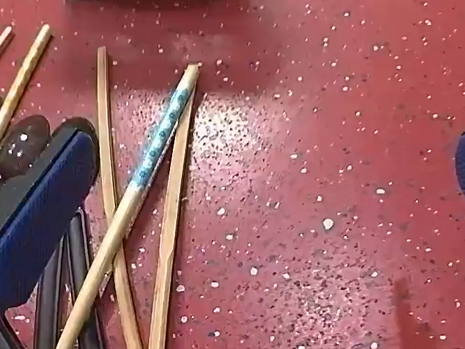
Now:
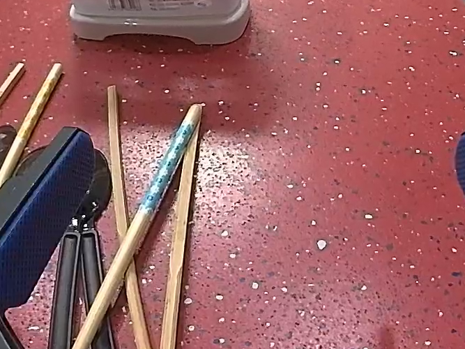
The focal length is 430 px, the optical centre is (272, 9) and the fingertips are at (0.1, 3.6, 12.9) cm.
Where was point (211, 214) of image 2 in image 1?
[206, 189]
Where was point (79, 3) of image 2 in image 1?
out of view
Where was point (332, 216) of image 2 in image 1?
[340, 191]
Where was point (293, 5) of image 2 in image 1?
out of view
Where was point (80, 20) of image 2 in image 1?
out of view
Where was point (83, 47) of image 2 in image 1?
[74, 6]
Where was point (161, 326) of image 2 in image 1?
[151, 317]
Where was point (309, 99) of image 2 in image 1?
[316, 56]
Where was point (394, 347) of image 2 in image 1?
[407, 341]
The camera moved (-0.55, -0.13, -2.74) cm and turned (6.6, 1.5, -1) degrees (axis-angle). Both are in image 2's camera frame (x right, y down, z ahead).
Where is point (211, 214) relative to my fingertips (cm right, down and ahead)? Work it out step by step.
Same point in image 1: (206, 189)
Lens distortion: too large to triangulate
Depth by eye ≈ 20.8 cm
Right of the camera ≈ -3.3 cm
Down from the camera ≈ 10.9 cm
From the fingertips = (right, down, depth) - fingertips = (-3.3, 10.9, 20.8) - (0.1, 3.6, 12.9) = (-3.4, 7.3, 7.9) cm
Between the fingers? no
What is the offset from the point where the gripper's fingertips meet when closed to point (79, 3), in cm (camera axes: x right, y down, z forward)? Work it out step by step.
Same point in image 1: out of view, so can't triangulate
Depth by eye ≈ 33.5 cm
Right of the camera ≈ -16.2 cm
Down from the camera ≈ -0.5 cm
From the fingertips = (right, down, depth) - fingertips = (-16.2, -0.5, 33.5) - (0.1, 3.6, 12.9) = (-16.3, -4.1, 20.6) cm
Between the fingers? no
